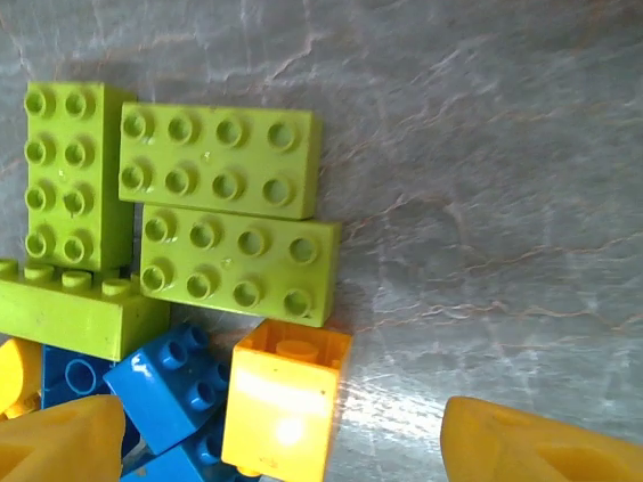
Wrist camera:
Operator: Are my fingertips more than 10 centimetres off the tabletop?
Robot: no
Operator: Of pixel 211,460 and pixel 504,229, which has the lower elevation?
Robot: pixel 504,229
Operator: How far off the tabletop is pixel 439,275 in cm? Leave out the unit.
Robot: 0.0
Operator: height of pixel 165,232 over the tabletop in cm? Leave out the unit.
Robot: 2.3
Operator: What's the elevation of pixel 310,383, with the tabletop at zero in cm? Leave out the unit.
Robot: 3.1
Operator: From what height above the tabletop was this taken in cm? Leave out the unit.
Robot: 14.8
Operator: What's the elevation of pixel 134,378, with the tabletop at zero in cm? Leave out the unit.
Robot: 3.2
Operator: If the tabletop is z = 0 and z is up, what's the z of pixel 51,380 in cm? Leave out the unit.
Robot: 2.2
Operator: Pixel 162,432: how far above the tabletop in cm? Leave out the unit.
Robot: 3.2
